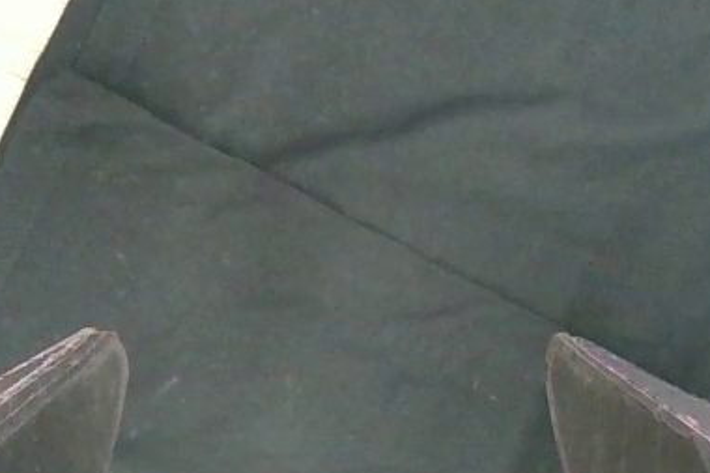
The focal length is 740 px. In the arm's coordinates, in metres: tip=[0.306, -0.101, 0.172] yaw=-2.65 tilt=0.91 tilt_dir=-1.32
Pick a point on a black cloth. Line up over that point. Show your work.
Black cloth: at (426, 92)
Where the gripper would land: (222, 308)
Gap right in the image ~ 0.089 m
Gap up in the image ~ 0.093 m
Image right, in the arm's axes = (cos(yaw), sin(yaw)) = (cos(-2.65), sin(-2.65)) = (-0.882, -0.472)
Image up, in the arm's axes = (-sin(yaw), cos(yaw)) = (0.472, -0.882)
Move = gap right * image right + gap up * image up = 0.089 * (-0.882, -0.472) + 0.093 * (0.472, -0.882) = (-0.035, -0.124) m
New position = tip + move = (0.306, -0.101) + (-0.035, -0.124) = (0.271, -0.225) m
Distance to move = sqrt((-0.035)**2 + (-0.124)**2) = 0.129 m
Lined up already (within 0.02 m)? 0.129 >= 0.02, so no
